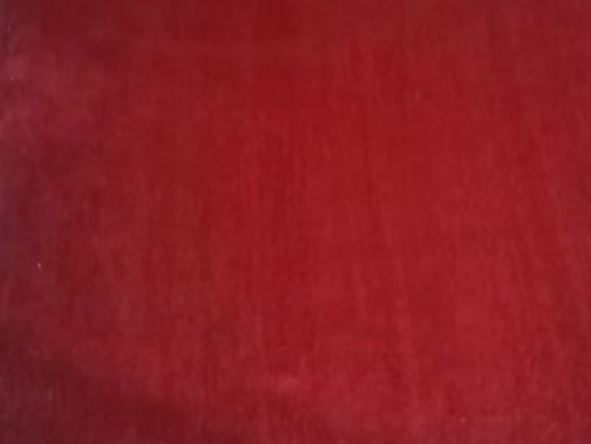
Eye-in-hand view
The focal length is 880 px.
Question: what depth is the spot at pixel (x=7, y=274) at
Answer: 41.5cm

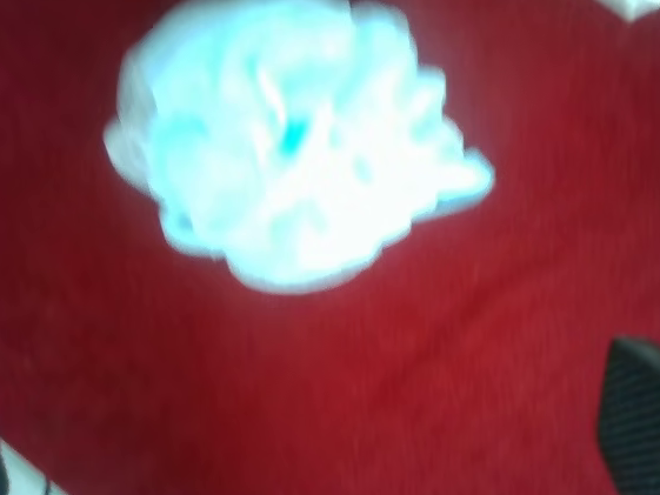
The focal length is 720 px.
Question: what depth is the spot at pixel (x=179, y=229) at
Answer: 31.0cm

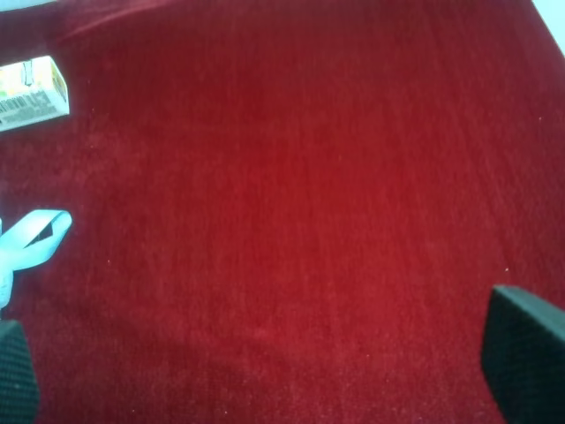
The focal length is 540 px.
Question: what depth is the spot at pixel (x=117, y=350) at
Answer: 37.3cm

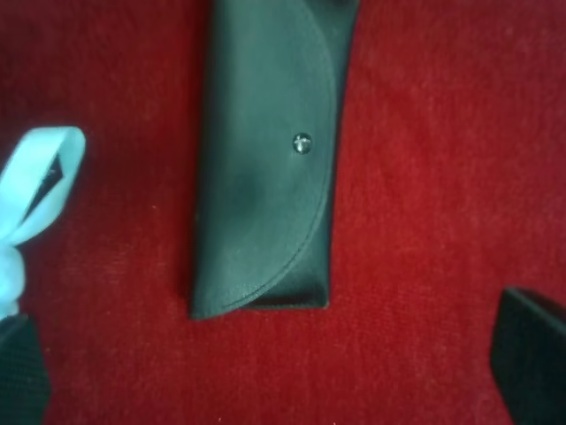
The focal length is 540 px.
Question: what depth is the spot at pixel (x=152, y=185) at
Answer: 27.6cm

